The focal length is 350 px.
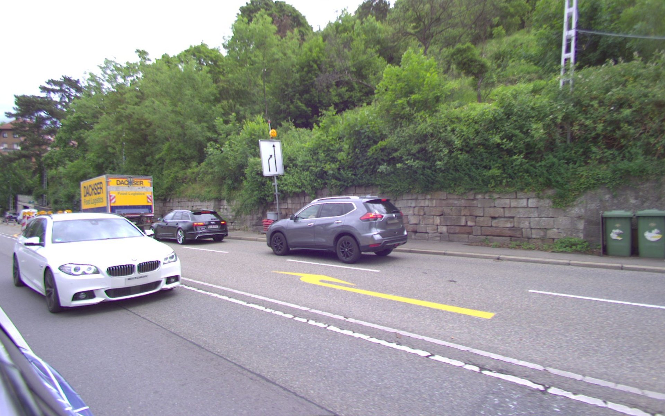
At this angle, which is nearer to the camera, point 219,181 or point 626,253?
point 626,253

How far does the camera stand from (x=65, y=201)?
41.8 m

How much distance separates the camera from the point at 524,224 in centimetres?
996

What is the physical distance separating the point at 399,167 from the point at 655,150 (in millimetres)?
6716

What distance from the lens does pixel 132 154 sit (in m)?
27.6

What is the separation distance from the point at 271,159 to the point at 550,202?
11.2 meters

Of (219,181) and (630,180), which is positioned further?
(219,181)

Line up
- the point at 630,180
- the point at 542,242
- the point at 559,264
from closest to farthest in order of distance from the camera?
the point at 559,264 < the point at 630,180 < the point at 542,242

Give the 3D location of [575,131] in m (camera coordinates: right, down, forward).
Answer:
(6.79, -2.00, 9.46)

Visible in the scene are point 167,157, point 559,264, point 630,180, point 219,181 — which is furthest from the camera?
point 167,157

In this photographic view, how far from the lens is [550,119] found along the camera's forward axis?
30.0 feet

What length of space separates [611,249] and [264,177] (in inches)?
538

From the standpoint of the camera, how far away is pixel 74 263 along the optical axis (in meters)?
5.85

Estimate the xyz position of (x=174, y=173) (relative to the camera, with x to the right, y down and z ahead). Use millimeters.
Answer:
(-11183, -2338, 25251)

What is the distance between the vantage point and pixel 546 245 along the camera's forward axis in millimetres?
9425

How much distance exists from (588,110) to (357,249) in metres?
7.67

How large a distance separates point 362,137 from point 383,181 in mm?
1777

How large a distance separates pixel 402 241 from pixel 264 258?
4068 mm

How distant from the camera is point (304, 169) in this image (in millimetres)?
15231

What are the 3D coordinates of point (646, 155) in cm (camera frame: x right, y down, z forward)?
(758, -119, 821)

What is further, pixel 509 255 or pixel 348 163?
pixel 348 163

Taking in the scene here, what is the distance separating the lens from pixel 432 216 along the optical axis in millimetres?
11807

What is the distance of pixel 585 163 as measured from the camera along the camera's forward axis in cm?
936
